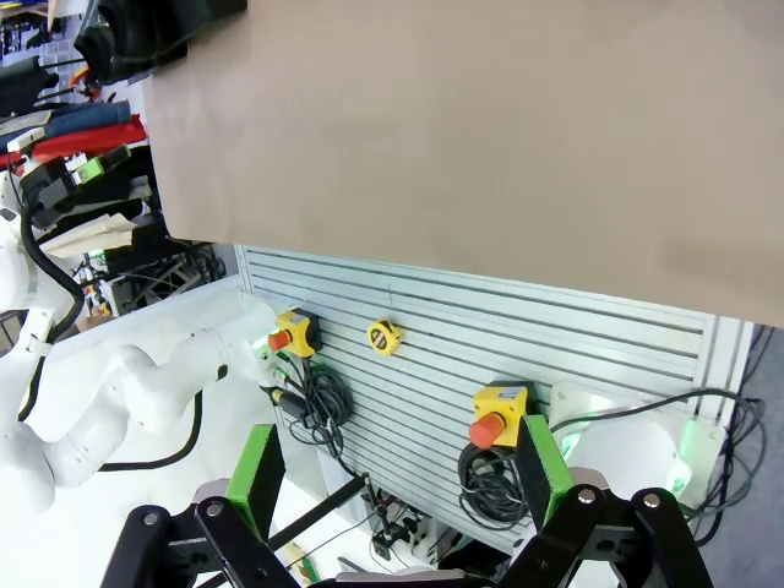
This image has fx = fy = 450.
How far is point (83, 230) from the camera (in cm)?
145.7
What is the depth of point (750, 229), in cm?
24.2
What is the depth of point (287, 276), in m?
0.932
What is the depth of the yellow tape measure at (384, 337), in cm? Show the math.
Actual span: about 6.2 cm
Endpoints: (371, 324), (396, 349)
Span in the image = sqrt((396 - 371)^2 + (349 - 324)^2) = 35 px
Depth = focal length * actual span / span in the image = 450 * 6.2 / 35 = 79.7 cm
